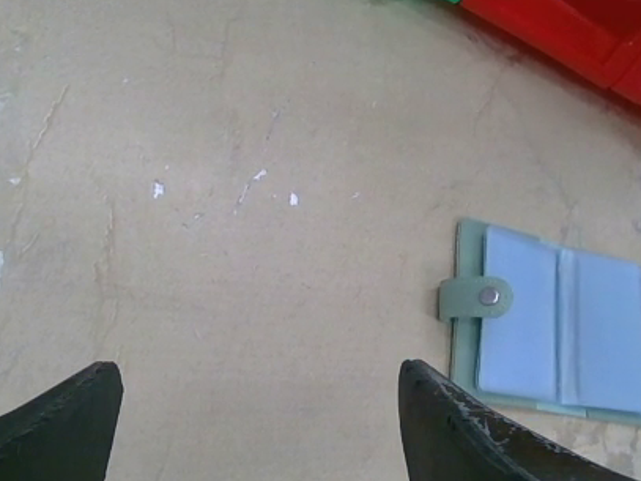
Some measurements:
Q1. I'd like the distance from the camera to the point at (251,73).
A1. ~33.4 cm.

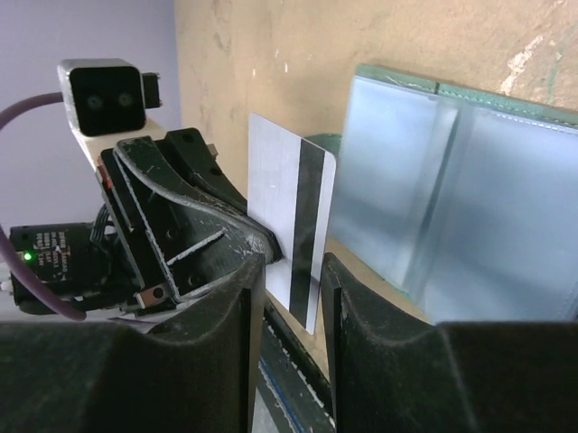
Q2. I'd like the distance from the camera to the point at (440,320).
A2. ~15.4 cm.

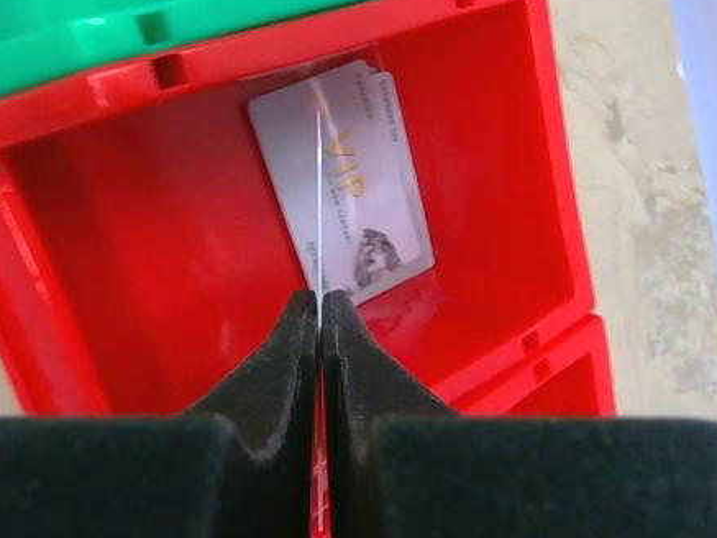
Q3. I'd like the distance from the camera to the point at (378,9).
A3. ~16.3 cm.

